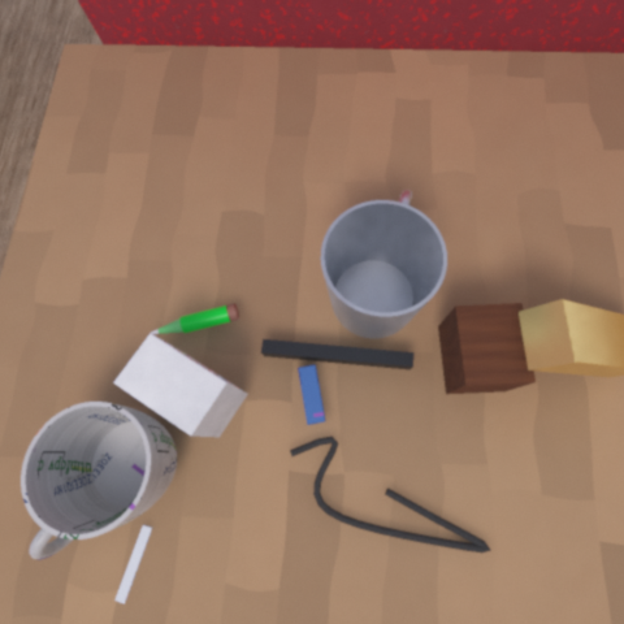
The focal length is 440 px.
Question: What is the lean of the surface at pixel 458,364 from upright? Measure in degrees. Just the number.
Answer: 2

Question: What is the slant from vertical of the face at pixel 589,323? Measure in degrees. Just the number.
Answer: 56

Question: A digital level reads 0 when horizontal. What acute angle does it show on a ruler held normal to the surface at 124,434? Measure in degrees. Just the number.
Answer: 90

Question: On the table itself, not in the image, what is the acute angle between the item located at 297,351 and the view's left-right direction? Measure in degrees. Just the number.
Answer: 6

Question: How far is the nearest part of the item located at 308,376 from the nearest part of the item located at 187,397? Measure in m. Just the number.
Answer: 0.05

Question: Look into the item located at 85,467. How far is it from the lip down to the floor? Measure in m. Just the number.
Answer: 0.08

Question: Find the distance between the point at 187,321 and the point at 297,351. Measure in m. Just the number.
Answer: 0.11

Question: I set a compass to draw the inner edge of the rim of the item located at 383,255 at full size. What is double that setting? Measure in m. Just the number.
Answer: 0.09

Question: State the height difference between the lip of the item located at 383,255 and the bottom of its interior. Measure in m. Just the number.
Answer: 0.10

